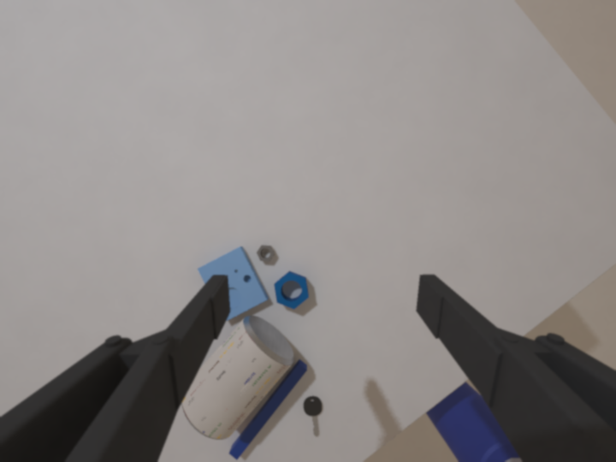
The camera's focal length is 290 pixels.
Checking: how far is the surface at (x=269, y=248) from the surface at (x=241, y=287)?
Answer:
Approximately 2.3 in
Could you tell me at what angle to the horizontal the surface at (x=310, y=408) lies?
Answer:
Approximately 0°
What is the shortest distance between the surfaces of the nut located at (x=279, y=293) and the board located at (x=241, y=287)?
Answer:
Approximately 0.5 in
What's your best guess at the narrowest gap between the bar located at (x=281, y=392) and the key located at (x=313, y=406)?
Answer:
Approximately 0.9 in
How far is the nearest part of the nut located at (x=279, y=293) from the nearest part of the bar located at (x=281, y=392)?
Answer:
Approximately 2.6 in
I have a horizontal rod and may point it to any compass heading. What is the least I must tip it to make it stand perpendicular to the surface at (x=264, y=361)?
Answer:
Approximately 79°
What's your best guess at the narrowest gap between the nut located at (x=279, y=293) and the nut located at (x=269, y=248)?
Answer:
Approximately 1.0 in
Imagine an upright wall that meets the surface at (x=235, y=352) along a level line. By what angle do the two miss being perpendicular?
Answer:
Approximately 35°
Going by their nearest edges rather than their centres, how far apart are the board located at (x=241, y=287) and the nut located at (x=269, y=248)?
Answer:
Approximately 0.5 in
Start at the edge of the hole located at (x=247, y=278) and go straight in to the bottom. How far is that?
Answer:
Approximately 0.3 in
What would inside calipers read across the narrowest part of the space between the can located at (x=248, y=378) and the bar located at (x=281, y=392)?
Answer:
Approximately 0.7 in
